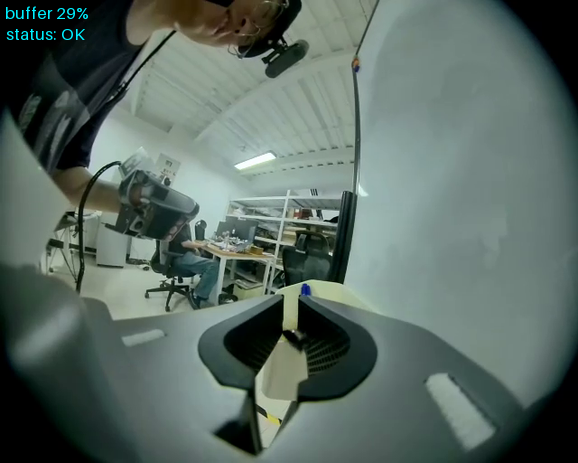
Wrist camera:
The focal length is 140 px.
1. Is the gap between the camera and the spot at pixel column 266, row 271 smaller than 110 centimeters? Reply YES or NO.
NO.
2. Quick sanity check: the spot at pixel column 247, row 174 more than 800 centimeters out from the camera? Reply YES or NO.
NO.
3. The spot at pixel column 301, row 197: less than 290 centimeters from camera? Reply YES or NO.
YES.
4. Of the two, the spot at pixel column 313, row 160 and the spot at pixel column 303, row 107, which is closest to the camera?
spot at pixel column 303, row 107
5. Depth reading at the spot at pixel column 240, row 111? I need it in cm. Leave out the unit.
162
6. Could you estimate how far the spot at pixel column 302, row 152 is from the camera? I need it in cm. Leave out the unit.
246
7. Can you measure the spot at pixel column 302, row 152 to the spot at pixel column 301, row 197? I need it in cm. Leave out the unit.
104
